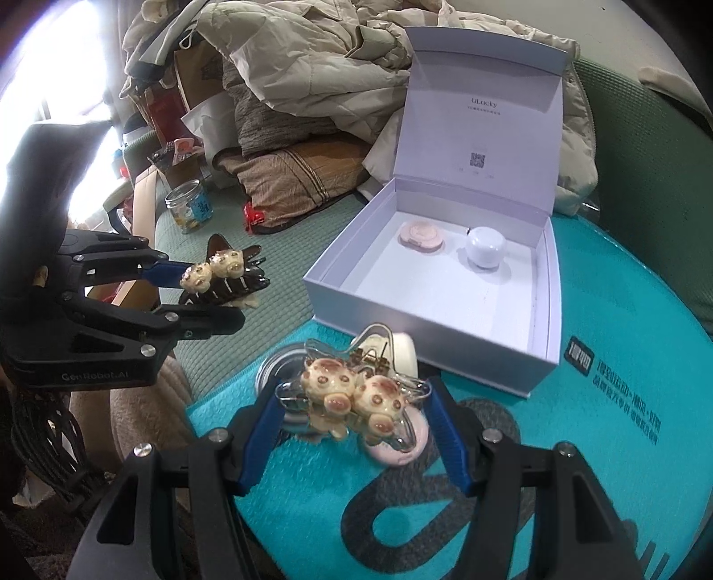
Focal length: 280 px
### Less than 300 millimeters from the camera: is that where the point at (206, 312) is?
Yes

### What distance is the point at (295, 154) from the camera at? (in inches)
The depth is 15.1 inches.

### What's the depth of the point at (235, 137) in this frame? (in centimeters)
Its depth is about 43.4 centimeters.

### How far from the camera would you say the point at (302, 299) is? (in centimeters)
Close to 29.8 centimeters.

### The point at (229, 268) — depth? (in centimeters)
The point at (229, 268) sits about 13.2 centimeters away.

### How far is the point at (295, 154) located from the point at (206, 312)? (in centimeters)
Estimated: 35.4 centimeters.

